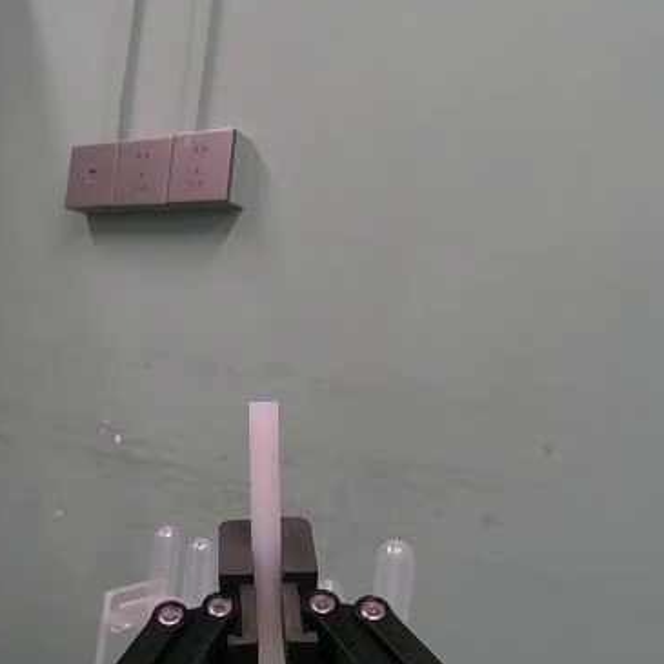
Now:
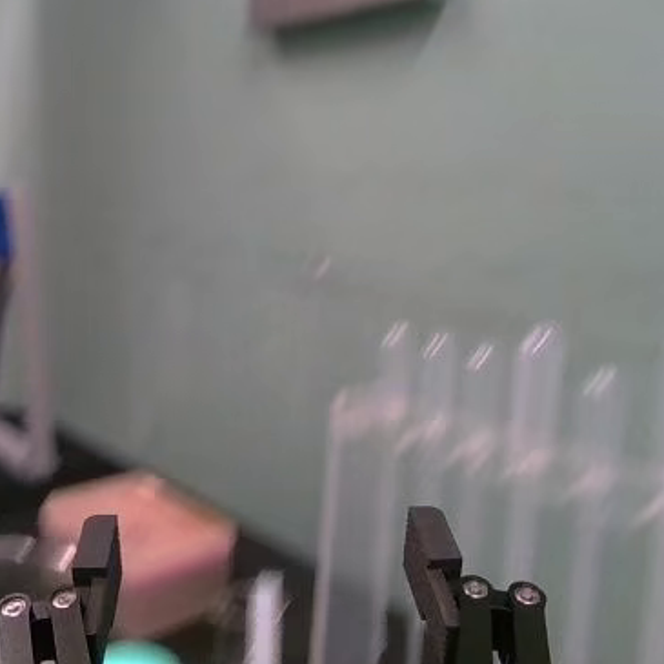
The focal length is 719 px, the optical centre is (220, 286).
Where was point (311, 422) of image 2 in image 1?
[93, 603]
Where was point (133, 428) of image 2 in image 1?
out of view
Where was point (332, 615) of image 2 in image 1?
out of view
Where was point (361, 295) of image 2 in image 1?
[150, 472]
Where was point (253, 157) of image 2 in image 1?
[57, 328]
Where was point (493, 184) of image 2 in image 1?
[273, 376]
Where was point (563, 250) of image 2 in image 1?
[329, 440]
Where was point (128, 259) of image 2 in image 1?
out of view
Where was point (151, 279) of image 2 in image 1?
out of view
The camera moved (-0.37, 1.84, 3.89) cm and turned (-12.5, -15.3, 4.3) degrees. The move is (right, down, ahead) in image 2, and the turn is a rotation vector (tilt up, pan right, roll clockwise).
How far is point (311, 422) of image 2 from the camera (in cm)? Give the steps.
Same point in image 1: (93, 603)
Lens distortion: small
Corrected for the turn = (93, 603) rotated by (12.5, 15.3, -4.3) degrees = (306, 428)
Shift in y = 428 − 422 = 6 px, too small to triangulate
Estimated depth ≈ 89.1 cm
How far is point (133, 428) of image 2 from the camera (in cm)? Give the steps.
Same point in image 1: out of view, so can't triangulate
Estimated depth ≈ 119.7 cm
